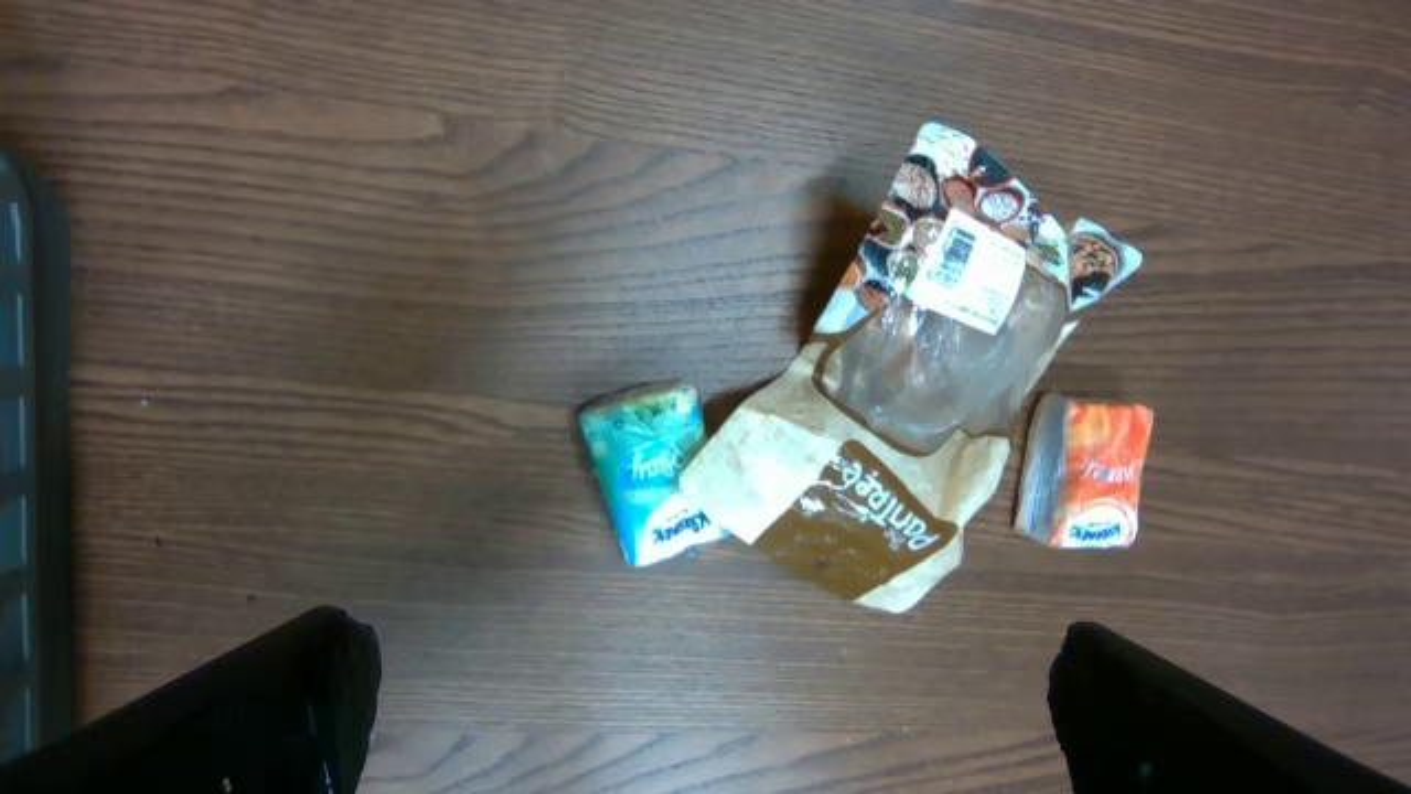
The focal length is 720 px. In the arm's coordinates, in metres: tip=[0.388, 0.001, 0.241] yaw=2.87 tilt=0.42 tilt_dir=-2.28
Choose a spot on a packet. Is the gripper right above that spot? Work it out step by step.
Packet: at (644, 426)
Spot straight below the gripper: (611, 440)
Offset right in the image ≈ 0.014 m
Offset up in the image ≈ 0.006 m
Image right, in the arm's axes = (cos(yaw), sin(yaw)) = (cos(2.87), sin(2.87)) = (-0.963, 0.268)
Image up, in the arm's axes = (-sin(yaw), cos(yaw)) = (-0.268, -0.963)
Move = offset right × image right + offset up × image up = 0.014 × (-0.963, 0.268) + 0.006 × (-0.268, -0.963) = (-0.015, -0.002) m
Target = tip + move = (0.388, 0.001) + (-0.015, -0.002) = (0.373, -0.001) m
Length of the move = √((-0.015)² + (-0.002)²) = 0.015 m
Lined up (within 0.02 m)? 0.015 < 0.02, so yes
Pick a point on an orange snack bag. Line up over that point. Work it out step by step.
Orange snack bag: at (1085, 455)
Spot straight below the gripper: (611, 440)
Offset right in the image ≈ 0.230 m
Offset up in the image ≈ -0.010 m
Image right, in the arm's axes = (cos(yaw), sin(yaw)) = (cos(2.87), sin(2.87)) = (-0.963, 0.268)
Image up, in the arm's axes = (-sin(yaw), cos(yaw)) = (-0.268, -0.963)
Move = offset right × image right + offset up × image up = 0.230 × (-0.963, 0.268) + (-0.010) × (-0.268, -0.963) = (-0.219, 0.071) m
Target = tip + move = (0.388, 0.001) + (-0.219, 0.071) = (0.169, 0.072) m
Length of the move = √((-0.219)² + 0.071²) = 0.230 m
Lined up before the move (within 0.02 m)? 0.230 ≥ 0.02, so no
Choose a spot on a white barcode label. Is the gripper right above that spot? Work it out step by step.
White barcode label: at (973, 265)
Spot straight below the gripper: (611, 440)
Offset right in the image ≈ 0.144 m
Offset up in the image ≈ 0.075 m
Image right, in the arm's axes = (cos(yaw), sin(yaw)) = (cos(2.87), sin(2.87)) = (-0.963, 0.268)
Image up, in the arm's axes = (-sin(yaw), cos(yaw)) = (-0.268, -0.963)
Move = offset right × image right + offset up × image up = 0.144 × (-0.963, 0.268) + 0.075 × (-0.268, -0.963) = (-0.159, -0.034) m
Target = tip + move = (0.388, 0.001) + (-0.159, -0.034) = (0.229, -0.033) m
Length of the move = √((-0.159)² + (-0.034)²) = 0.163 m
Lined up (within 0.02 m)? 0.163 ≥ 0.02, so no
